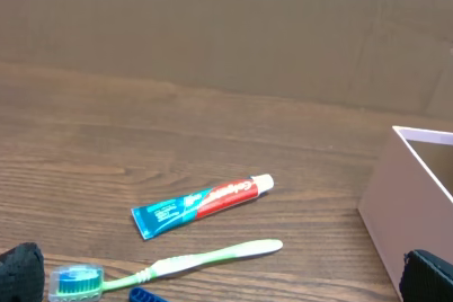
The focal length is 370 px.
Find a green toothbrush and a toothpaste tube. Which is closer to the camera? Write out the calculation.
Green toothbrush: pixel (78, 284), depth ≈ 24.8 cm
Toothpaste tube: pixel (172, 212), depth ≈ 33.2 cm
Compare the depths: 24.8 < 33.2
Answer: green toothbrush
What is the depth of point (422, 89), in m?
0.621
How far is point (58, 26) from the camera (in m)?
0.563
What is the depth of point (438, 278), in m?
0.080
